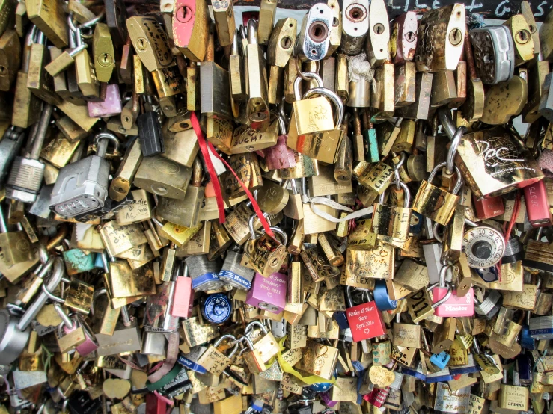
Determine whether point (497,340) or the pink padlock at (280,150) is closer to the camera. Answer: pink padlock at (280,150)
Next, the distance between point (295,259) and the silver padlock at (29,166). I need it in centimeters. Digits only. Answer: 30
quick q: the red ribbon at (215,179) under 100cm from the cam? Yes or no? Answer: yes
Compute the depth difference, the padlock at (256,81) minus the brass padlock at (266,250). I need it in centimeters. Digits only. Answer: -10
